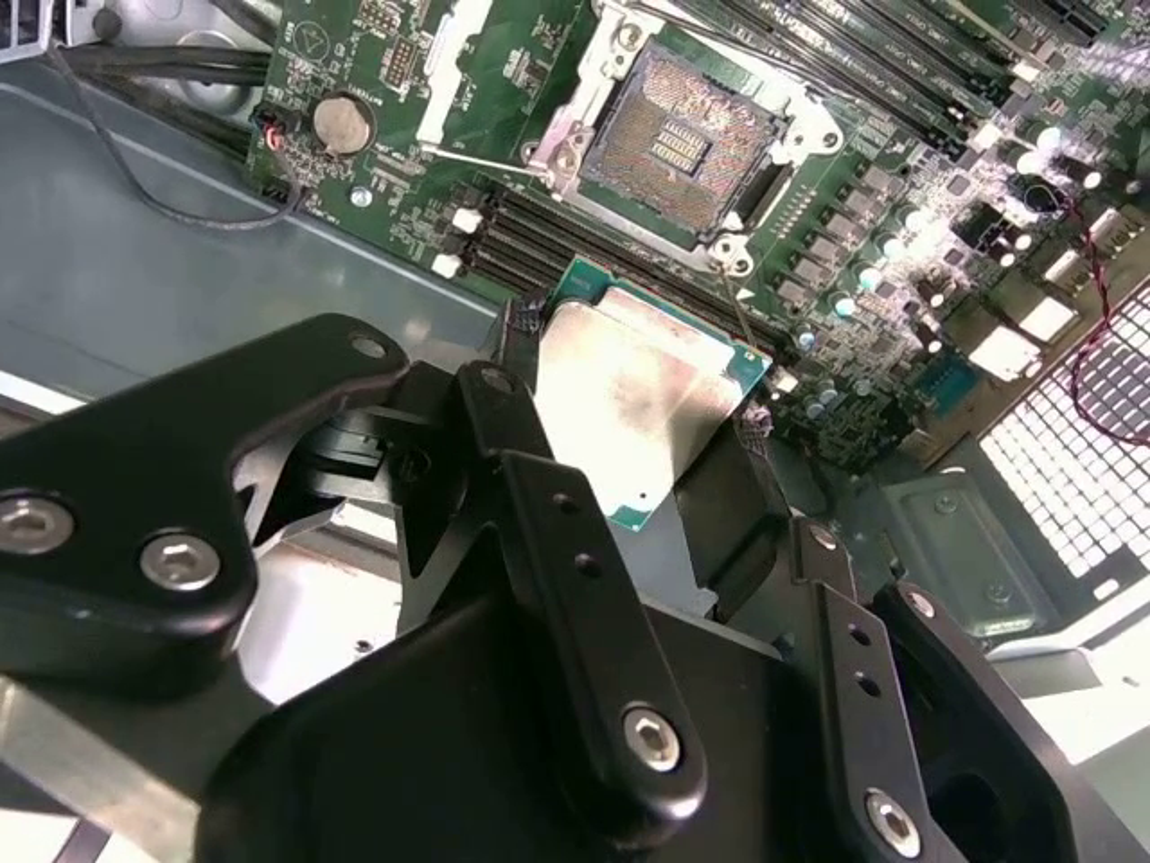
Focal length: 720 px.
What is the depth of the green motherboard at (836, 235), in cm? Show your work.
Actual size ≈ 29.6 cm
Edge pixels: (354, 235), (1132, 235)
Apparent size = 1132 - 354 = 778 px
Depth = focal length × actual size / apparent size = 720 × 29.6 / 778 = 27.4 cm
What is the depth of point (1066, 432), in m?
0.257
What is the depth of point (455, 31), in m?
0.239
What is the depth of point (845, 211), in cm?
27.3
